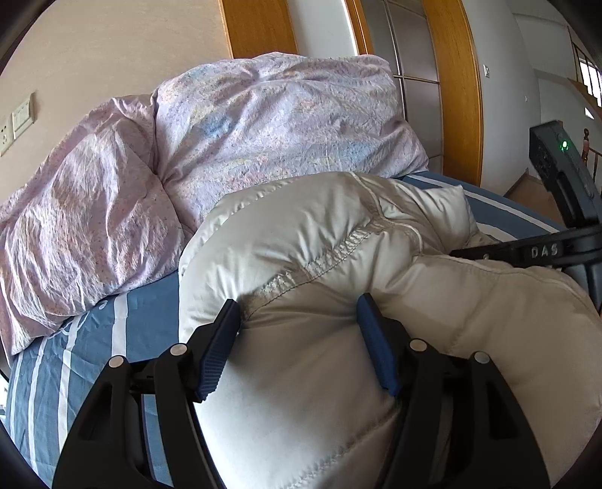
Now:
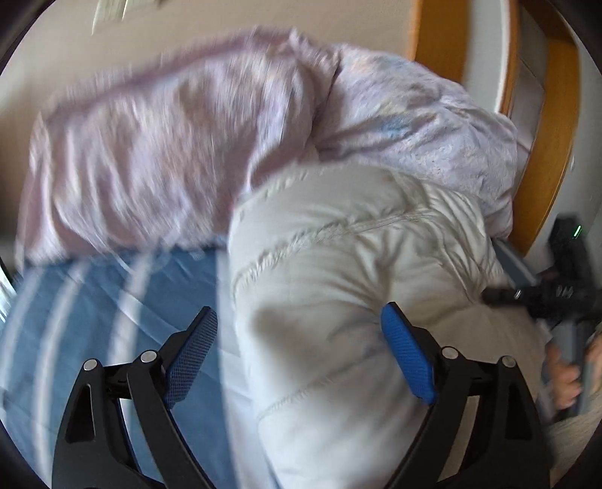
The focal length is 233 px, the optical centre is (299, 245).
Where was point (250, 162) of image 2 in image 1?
[106, 218]
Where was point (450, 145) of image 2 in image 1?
[281, 111]
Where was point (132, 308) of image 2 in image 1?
[68, 359]
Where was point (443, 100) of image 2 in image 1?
[262, 75]
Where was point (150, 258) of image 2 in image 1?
[78, 319]
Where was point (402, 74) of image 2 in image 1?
[207, 77]
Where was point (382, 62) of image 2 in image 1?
[185, 80]
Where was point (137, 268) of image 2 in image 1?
[71, 330]
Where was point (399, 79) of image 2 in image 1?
[204, 84]
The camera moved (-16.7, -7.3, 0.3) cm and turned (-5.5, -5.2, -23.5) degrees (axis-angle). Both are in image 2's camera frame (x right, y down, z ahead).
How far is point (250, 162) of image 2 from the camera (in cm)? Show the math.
Same point in image 1: (106, 218)
Lens distortion: too large to triangulate
Depth ≈ 27.4 cm
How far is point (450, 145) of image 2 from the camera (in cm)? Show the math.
Same point in image 1: (281, 111)
Lens distortion: too large to triangulate
Depth ≈ 32.0 cm
